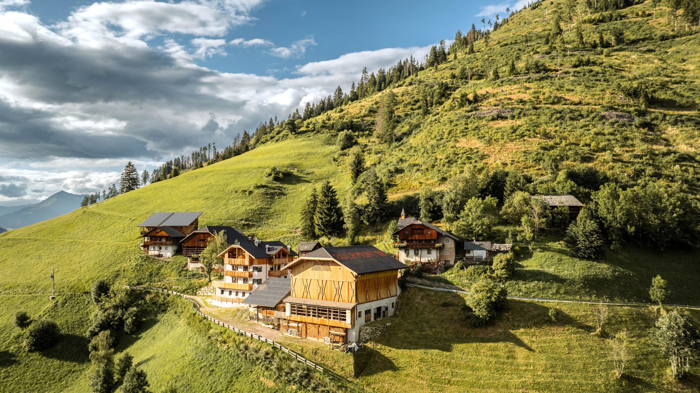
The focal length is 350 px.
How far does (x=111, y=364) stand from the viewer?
139 ft

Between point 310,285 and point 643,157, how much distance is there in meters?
76.4

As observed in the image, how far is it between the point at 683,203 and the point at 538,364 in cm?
4504

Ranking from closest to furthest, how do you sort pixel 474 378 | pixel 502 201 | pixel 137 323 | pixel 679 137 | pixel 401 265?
pixel 474 378
pixel 401 265
pixel 137 323
pixel 502 201
pixel 679 137

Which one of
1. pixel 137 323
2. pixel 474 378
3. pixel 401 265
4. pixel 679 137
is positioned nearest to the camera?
pixel 474 378

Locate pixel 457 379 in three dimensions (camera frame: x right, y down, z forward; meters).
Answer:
(9.99, 17.02, 32.25)

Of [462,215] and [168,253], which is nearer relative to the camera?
[462,215]

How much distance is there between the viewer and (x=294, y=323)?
41.1 metres

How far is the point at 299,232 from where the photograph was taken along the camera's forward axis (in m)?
79.9

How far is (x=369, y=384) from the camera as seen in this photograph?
32.7 meters

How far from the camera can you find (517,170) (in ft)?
242

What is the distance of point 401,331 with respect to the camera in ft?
127

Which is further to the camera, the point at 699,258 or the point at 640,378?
the point at 699,258

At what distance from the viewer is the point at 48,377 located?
47.8 metres

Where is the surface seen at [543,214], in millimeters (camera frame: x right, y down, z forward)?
(30744, 2799, 55094)

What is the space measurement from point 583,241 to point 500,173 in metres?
24.3

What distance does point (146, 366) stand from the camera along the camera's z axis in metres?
44.0

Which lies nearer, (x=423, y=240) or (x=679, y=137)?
(x=423, y=240)

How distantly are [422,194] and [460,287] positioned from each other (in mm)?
25717

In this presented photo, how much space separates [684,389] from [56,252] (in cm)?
10698

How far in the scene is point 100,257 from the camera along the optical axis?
73.4 metres

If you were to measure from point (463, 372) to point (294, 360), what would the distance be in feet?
54.3

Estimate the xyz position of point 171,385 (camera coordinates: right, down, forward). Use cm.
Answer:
(-1990, 2111, 3884)
